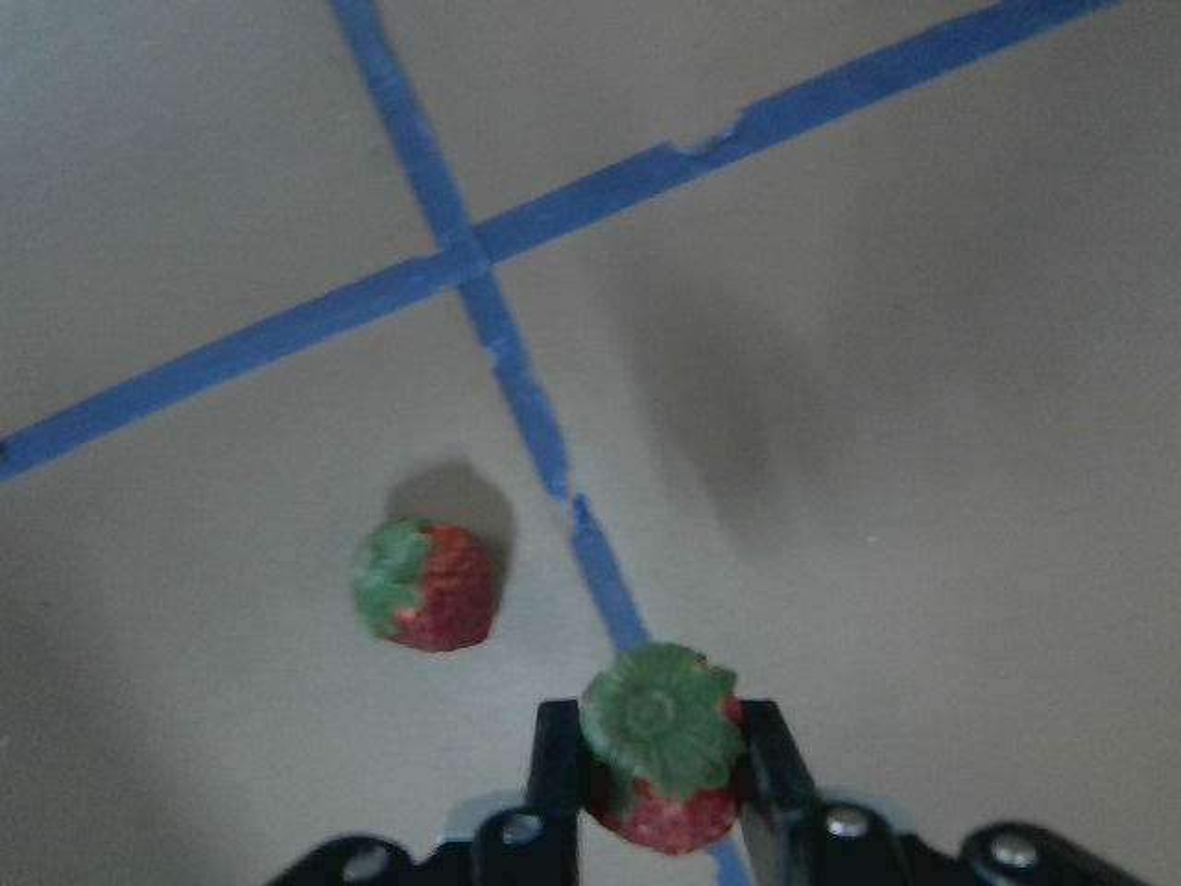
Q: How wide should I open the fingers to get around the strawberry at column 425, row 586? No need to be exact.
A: Just about 3 centimetres.
